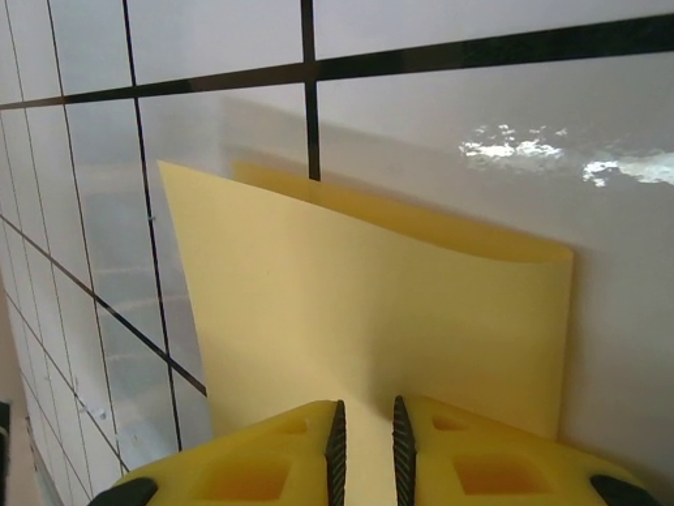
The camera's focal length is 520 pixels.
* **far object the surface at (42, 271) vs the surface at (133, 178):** The surface at (42, 271).
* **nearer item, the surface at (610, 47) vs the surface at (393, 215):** The surface at (610, 47).
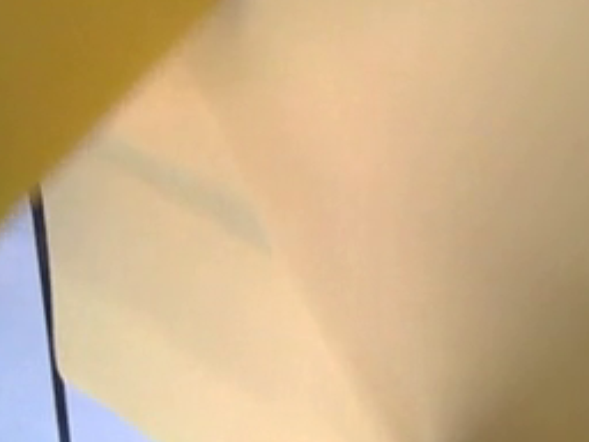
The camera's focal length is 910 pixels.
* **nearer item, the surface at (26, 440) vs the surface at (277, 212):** The surface at (277, 212).
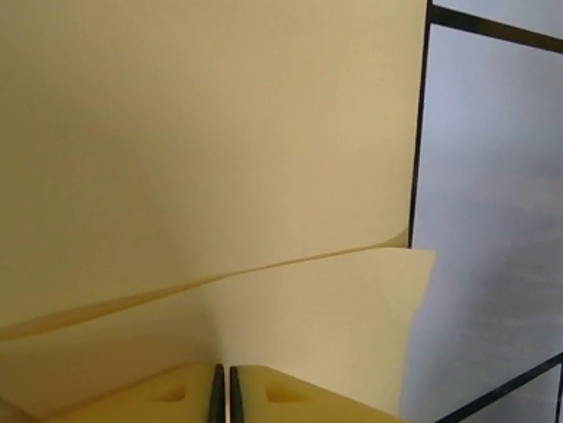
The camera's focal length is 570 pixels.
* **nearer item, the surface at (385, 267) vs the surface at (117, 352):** The surface at (117, 352).
